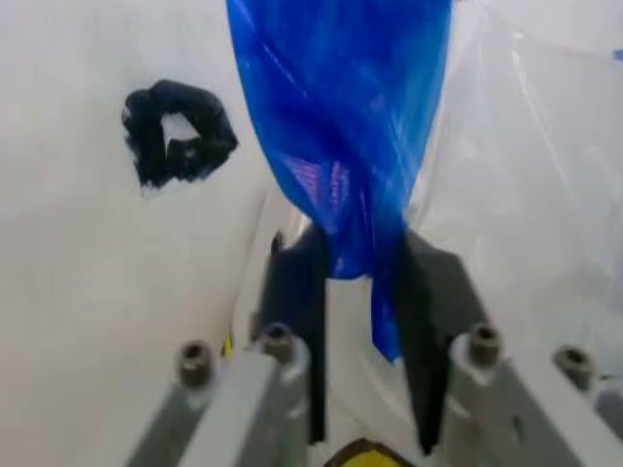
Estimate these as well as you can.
### depth of the spot at <143, 300>
Round it.
The depth is 0.27 meters.

### How much more remote from the camera is the spot at <0, 175> than the spot at <329, 44>? Round it.
By about 0.11 meters.

### Looking at this photo, what's the depth of the spot at <203, 13>? Round it.
It's 0.23 meters away.

### What's the camera depth reading for the spot at <162, 153>? Round it.
About 0.24 meters from the camera.

### Does the spot at <214, 284> fall at a range of less than 0.1 meters from the camera?
No

### Let me know the depth of the spot at <93, 91>. Round it.
About 0.23 meters from the camera.

### Find the distance between the spot at <162, 153> and the spot at <329, 44>. Round it.
Straight line: 0.16 meters.

